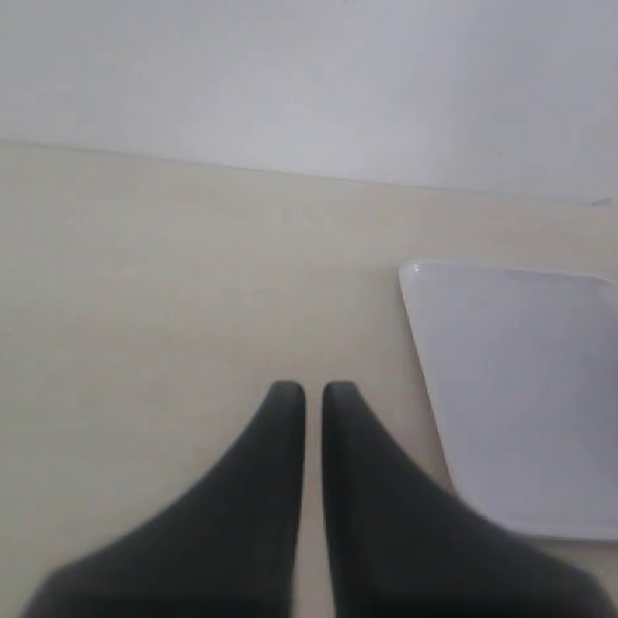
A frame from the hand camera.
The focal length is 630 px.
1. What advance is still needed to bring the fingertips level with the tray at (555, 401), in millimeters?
roughly 254 millimeters
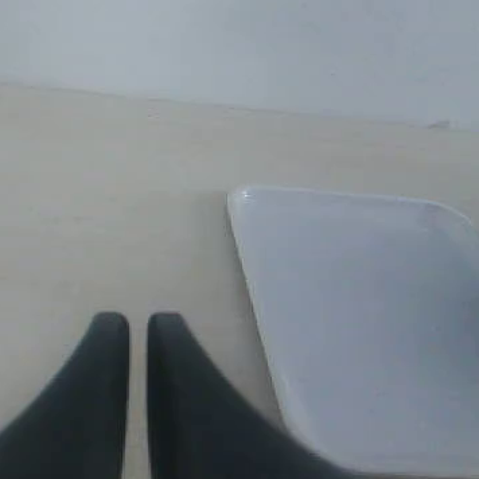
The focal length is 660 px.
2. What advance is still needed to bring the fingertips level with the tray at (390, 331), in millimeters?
roughly 254 millimeters
